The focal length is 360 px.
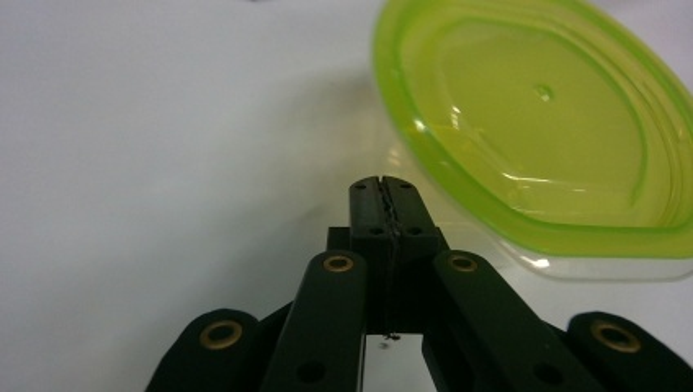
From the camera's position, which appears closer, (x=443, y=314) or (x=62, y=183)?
(x=443, y=314)

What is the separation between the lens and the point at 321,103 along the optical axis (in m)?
0.164

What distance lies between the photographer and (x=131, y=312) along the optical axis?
0.361 feet

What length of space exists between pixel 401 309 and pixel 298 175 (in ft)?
0.257

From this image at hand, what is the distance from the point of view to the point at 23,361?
99mm

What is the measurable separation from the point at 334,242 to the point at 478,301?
36mm

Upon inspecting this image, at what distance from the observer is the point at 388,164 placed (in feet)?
0.503

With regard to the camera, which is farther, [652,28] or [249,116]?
[652,28]

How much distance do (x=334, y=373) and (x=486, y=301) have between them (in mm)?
31

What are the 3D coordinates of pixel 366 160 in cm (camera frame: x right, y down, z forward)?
(0.9, -1.5, 15.2)

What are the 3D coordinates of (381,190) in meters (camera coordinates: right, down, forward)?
(0.010, -0.002, 0.101)

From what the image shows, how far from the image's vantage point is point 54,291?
0.109 meters

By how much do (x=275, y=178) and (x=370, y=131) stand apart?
50mm

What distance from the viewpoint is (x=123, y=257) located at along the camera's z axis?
0.384ft

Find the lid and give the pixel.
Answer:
(535, 123)

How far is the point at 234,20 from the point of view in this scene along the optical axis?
178 mm

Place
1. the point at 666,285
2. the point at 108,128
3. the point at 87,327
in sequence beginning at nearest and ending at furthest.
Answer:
the point at 87,327 → the point at 108,128 → the point at 666,285

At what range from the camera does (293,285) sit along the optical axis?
0.124 m
